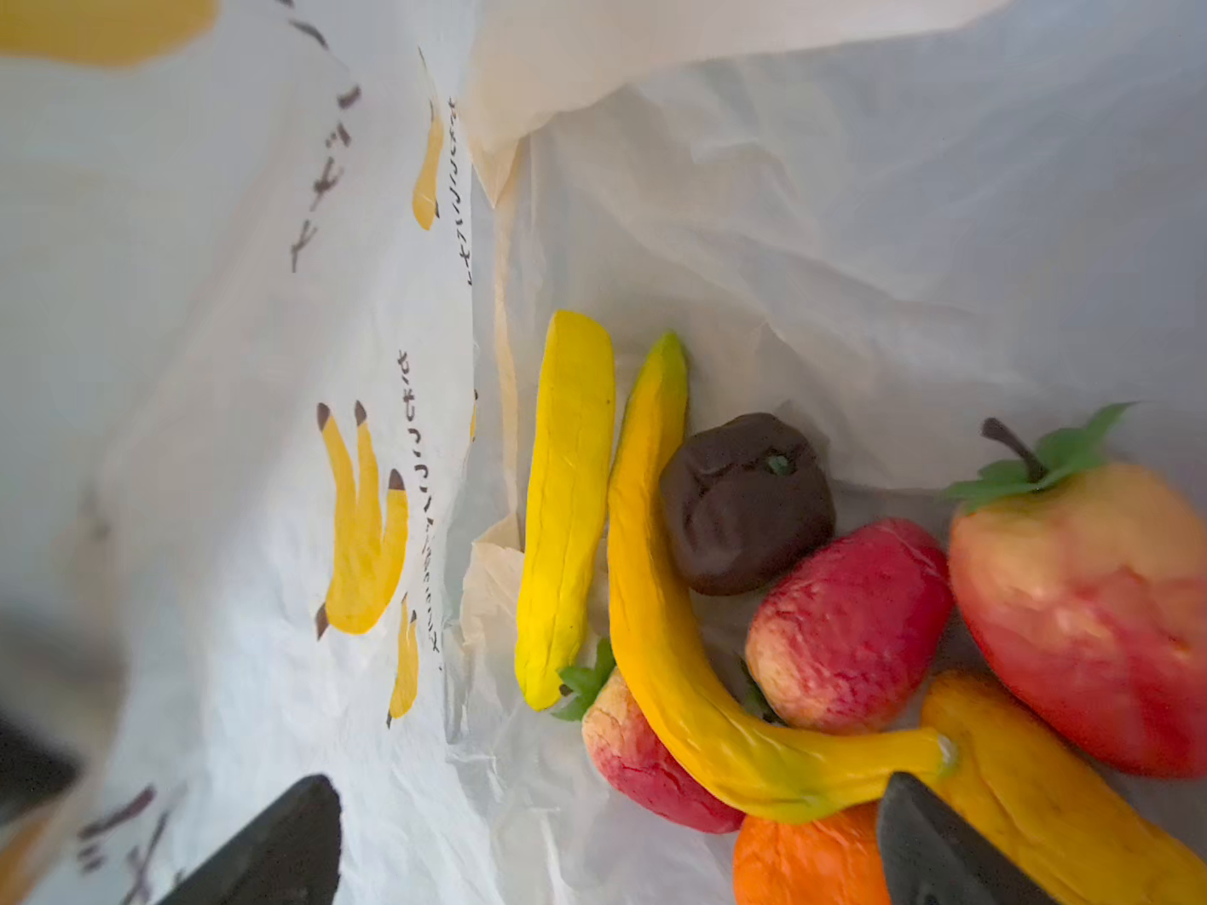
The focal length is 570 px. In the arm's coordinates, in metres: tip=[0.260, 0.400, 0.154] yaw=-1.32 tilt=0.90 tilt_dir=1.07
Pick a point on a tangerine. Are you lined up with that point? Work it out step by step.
Tangerine: pixel (812, 896)
Going straight down, the gripper lands at: (845, 711)
Offset right in the image: about -0.013 m
Offset up in the image: about -0.054 m
Image right, in the arm's axes = (cos(yaw), sin(yaw)) = (cos(-1.32), sin(-1.32)) = (0.248, -0.969)
Image up, in the arm's axes = (-sin(yaw), cos(yaw)) = (0.969, 0.248)
Move = offset right * image right + offset up * image up = -0.013 * (0.248, -0.969) + (-0.054) * (0.969, 0.248) = (-0.056, -0.001) m
Target = tip + move = (0.260, 0.400) + (-0.056, -0.001) = (0.204, 0.399) m
Distance to move = sqrt((-0.056)^2 + (-0.001)^2) = 0.056 m
Lined up (within 0.02 m)? 0.056 >= 0.02, so no
